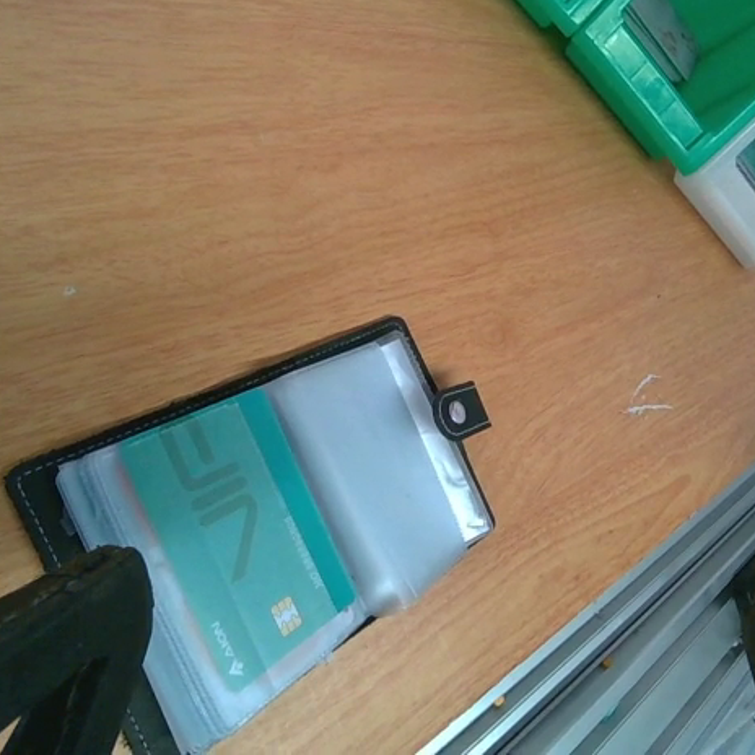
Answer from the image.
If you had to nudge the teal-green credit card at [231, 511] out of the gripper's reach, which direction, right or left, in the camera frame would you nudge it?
left
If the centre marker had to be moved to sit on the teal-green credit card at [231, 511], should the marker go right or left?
left
